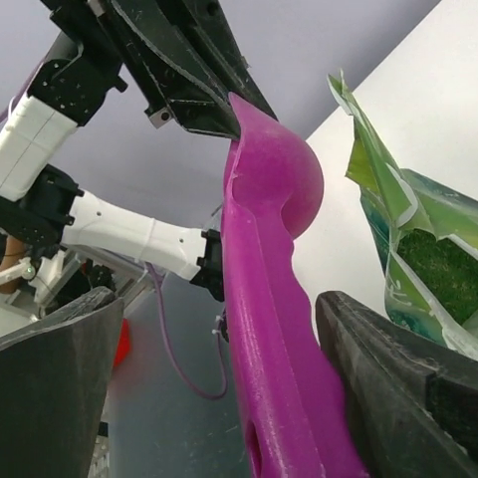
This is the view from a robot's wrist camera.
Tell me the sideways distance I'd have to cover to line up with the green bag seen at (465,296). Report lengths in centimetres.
right: 23.9 centimetres

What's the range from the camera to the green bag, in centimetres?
roughly 42.2 centimetres

